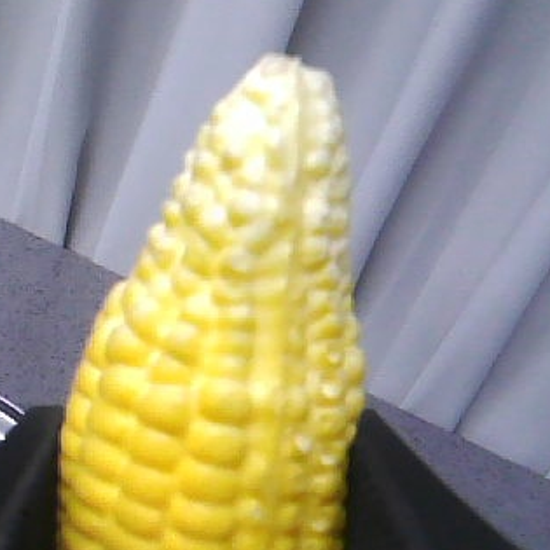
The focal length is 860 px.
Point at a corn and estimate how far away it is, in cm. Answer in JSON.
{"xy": [217, 400], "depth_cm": 9.3}
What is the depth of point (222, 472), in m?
0.093
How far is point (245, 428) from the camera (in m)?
0.094
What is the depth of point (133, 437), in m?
0.095
